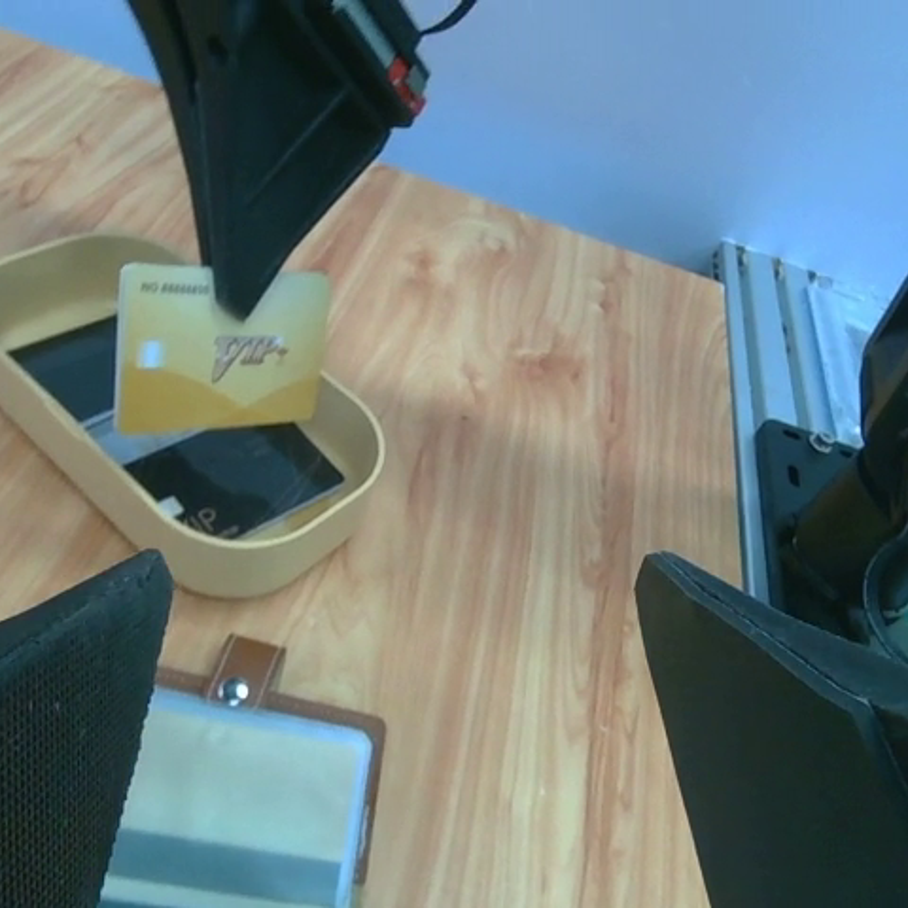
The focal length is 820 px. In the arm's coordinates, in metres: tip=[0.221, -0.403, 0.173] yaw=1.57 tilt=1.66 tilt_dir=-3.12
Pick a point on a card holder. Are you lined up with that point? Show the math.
Card holder: at (250, 803)
Where the gripper would land if it went straight down: (309, 846)
Error right in the image ≈ -0.019 m
Error up in the image ≈ 0.010 m
Image right, in the arm's axes = (cos(yaw), sin(yaw)) = (cos(1.57), sin(1.57)) = (0.001, 1.000)
Image up, in the arm's axes = (-sin(yaw), cos(yaw)) = (-1.000, 0.001)
Move = error right × image right + error up × image up = -0.019 × (0.001, 1.000) + 0.010 × (-1.000, 0.001) = (-0.010, -0.019) m
New position = tip + move = (0.221, -0.403) + (-0.010, -0.019) = (0.211, -0.422) m
Distance to move = √((-0.010)² + (-0.019)²) = 0.021 m
Lined up (within 0.02 m)? 0.021 ≥ 0.02, so no
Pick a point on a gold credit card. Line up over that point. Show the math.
Gold credit card: at (218, 369)
Where the gripper would land if it went straight down: (309, 846)
Error right in the image ≈ -0.053 m
Error up in the image ≈ 0.126 m
Image right, in the arm's axes = (cos(yaw), sin(yaw)) = (cos(1.57), sin(1.57)) = (0.001, 1.000)
Image up, in the arm's axes = (-sin(yaw), cos(yaw)) = (-1.000, 0.001)
Move = error right × image right + error up × image up = -0.053 × (0.001, 1.000) + 0.126 × (-1.000, 0.001) = (-0.126, -0.053) m
New position = tip + move = (0.221, -0.403) + (-0.126, -0.053) = (0.095, -0.456) m
Distance to move = √((-0.126)² + (-0.053)²) = 0.137 m
Lined up before moving (within 0.02 m)? 0.137 ≥ 0.02, so no
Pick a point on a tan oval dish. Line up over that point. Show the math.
Tan oval dish: at (40, 294)
Where the gripper would land if it went straight down: (309, 846)
Error right in the image ≈ -0.151 m
Error up in the image ≈ 0.224 m
Image right, in the arm's axes = (cos(yaw), sin(yaw)) = (cos(1.57), sin(1.57)) = (0.001, 1.000)
Image up, in the arm's axes = (-sin(yaw), cos(yaw)) = (-1.000, 0.001)
Move = error right × image right + error up × image up = -0.151 × (0.001, 1.000) + 0.224 × (-1.000, 0.001) = (-0.224, -0.151) m
New position = tip + move = (0.221, -0.403) + (-0.224, -0.151) = (-0.003, -0.554) m
Distance to move = √((-0.224)² + (-0.151)²) = 0.270 m
Lined up before moving (within 0.02 m)? 0.270 ≥ 0.02, so no
